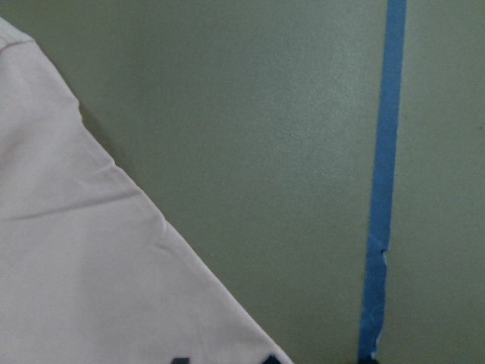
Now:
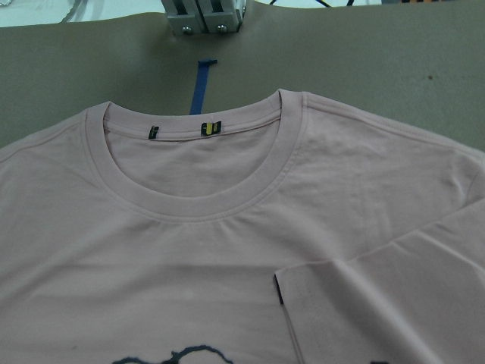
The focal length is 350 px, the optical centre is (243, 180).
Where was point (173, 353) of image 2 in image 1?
out of view
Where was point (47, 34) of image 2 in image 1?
out of view
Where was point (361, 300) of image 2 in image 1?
out of view
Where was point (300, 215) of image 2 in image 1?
out of view
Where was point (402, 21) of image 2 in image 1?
out of view
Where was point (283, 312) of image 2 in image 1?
out of view
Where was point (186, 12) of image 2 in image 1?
out of view
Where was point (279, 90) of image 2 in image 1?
out of view
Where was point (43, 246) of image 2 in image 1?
out of view
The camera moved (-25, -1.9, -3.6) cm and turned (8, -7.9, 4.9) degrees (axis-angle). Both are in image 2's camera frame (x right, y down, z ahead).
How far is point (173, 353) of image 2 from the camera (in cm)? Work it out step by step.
In image 1: out of view, so can't triangulate
Depth by eye ~ 23.4 cm
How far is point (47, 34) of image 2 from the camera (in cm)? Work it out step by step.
In image 1: out of view, so can't triangulate
Depth by eye ~ 36.9 cm
